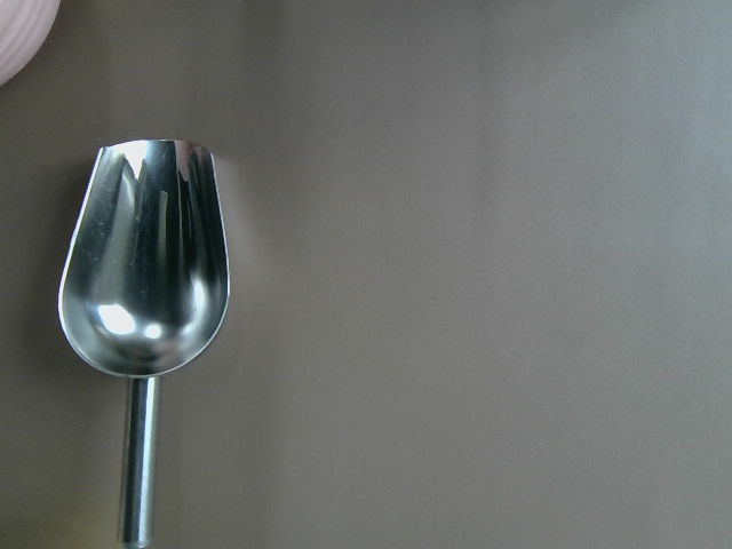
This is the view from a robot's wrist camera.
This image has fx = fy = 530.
Prompt: Tell me the distance from the camera to the metal scoop located at [144, 276].
Response: 12.6 inches.

Prompt: Give the depth of point [291, 117] relative to the camera.
Response: 13.4 inches.

Prompt: i need the depth for point [658, 37]
Response: 13.5 inches.

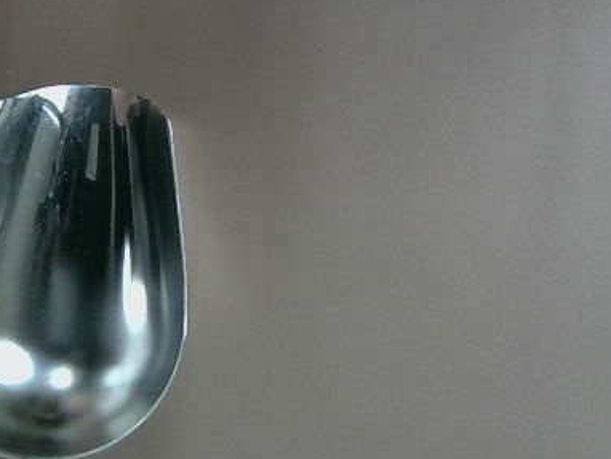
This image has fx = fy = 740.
Prompt: Tell me the distance from the camera to the steel scoop located at [53, 296].
Response: 11.9 inches.

Prompt: Give the depth of point [235, 359] relative to the camera.
Response: 13.1 inches.

Prompt: i need the depth for point [298, 437]
Response: 13.3 inches.

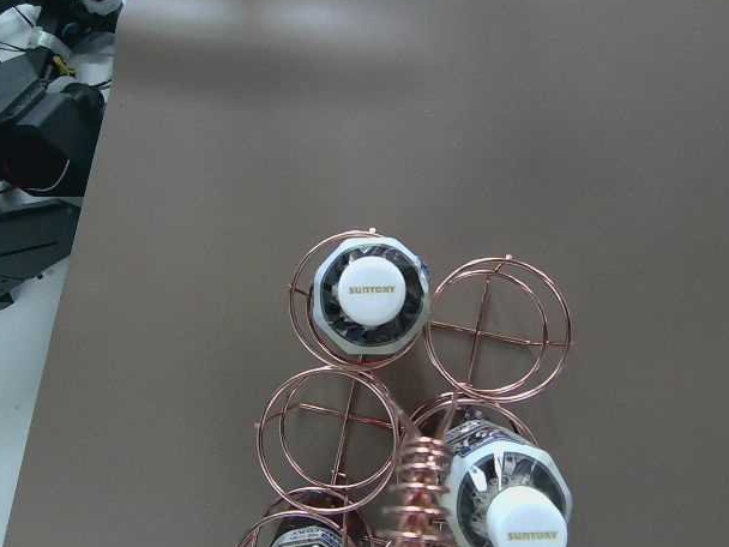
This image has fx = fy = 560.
Prompt: Tell me the distance from the camera to the coil handle located at [414, 488].
Response: 11.1 inches.

Prompt: Give the depth of point [489, 5] relative to the camera.
Response: 19.1 inches.

Prompt: i need the depth for point [122, 359]
Response: 18.7 inches.

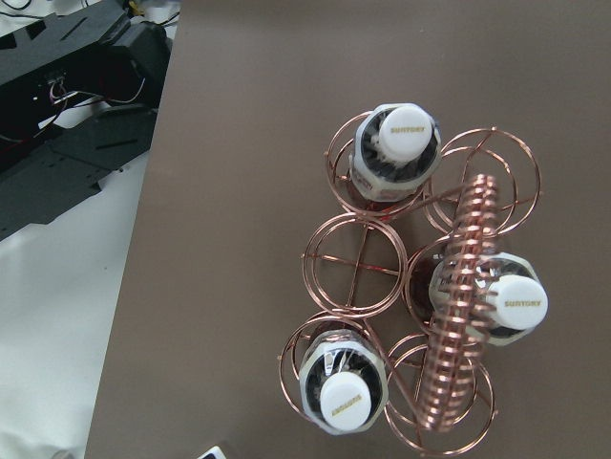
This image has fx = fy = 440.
Prompt: Tell me the distance from the camera to the tea located at [373, 165].
Response: 11.9 inches.

Prompt: Give the depth of the coil handle located at [463, 287] relative to the camera.
Response: 9.0 inches.

Prompt: i need the depth for the basket located at [358, 272]
Response: 19.0 inches.

